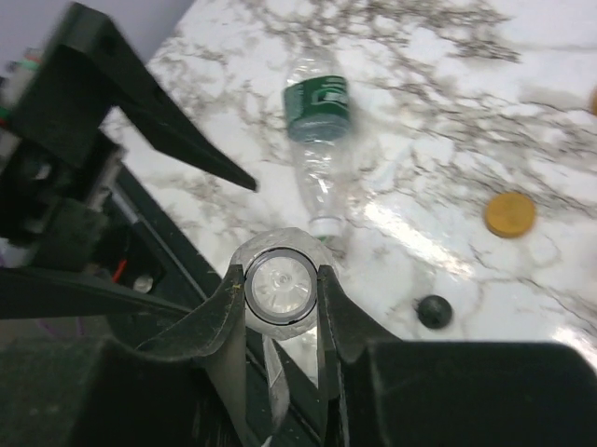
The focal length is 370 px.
Question: Camera distance of the spot at (35, 188)? Use mm. Roughly is fine.
Answer: Around 172 millimeters.

Question: How far back from the lens is the spot at (292, 373)? Use mm. Roughly is fine.
Answer: Around 367 millimeters.

Question: Work out how far the spot at (91, 242) is from the spot at (88, 260). Use mm. Roughly is fine.
Answer: Around 12 millimeters.

Question: Depth check: is the spot at (91, 242) in front of the spot at (328, 325) from the camera's point of view?
Answer: No.

